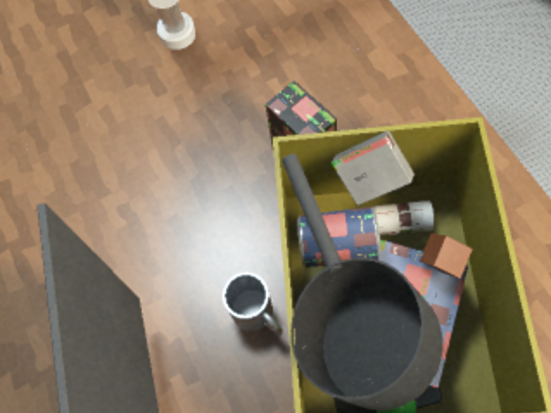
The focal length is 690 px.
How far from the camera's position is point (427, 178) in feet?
3.75

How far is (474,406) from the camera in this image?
1038mm

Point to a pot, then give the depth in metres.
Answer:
(361, 324), 0.936 metres

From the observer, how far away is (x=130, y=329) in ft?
3.02

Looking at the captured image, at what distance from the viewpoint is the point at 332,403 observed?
1053mm

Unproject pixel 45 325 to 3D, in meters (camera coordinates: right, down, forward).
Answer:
(-0.370, 0.190, 1.128)

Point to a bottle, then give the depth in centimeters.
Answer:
(405, 218), 110.0 centimeters

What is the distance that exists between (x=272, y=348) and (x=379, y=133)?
0.38 m

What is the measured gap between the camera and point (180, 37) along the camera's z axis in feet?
4.18

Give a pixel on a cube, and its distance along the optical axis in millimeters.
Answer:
[446, 254], 942 millimeters

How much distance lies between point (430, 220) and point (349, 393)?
0.33m

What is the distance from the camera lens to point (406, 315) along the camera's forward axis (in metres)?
0.91

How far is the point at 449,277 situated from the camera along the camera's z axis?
0.99 m

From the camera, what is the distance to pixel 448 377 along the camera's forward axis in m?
1.05

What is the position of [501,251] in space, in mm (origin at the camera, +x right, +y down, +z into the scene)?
(303, 59, 928)

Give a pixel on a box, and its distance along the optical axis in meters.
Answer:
[373,168], 0.972 meters
